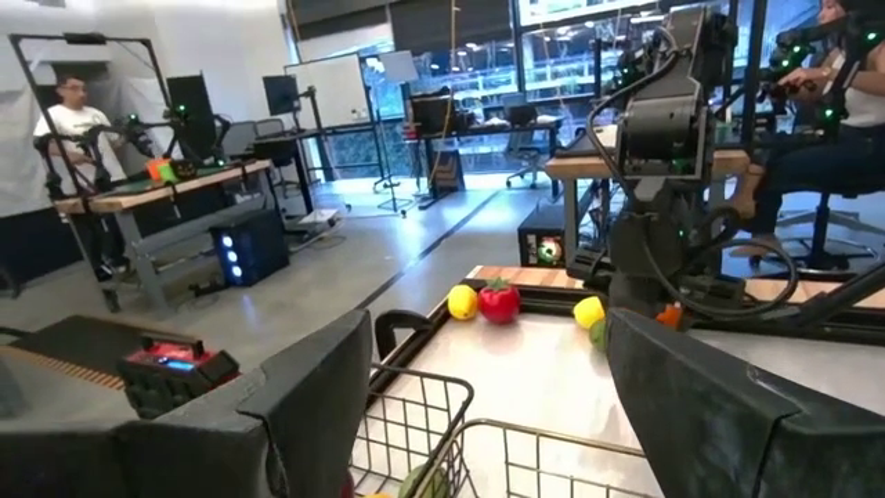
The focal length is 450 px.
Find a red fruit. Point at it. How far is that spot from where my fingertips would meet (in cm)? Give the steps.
Where the fingertips would meet: pixel (488, 331), depth: about 11.0 cm
Red fruit: pixel (499, 296), depth: about 72.6 cm
Forward = object depth - fingertip depth = 72.6 - 11.0 = 61.6 cm
Right of the fingertips: about 7.5 cm
Down from the fingertips: about 5.1 cm
Straight-line distance = sqrt(forward^2 + right^2 + down^2) = sqrt(61.6^2 + 7.5^2 + 5.1^2) = 62.3 cm
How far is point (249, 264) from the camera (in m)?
3.431
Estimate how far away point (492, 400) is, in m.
0.578
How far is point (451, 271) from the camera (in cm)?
317.4
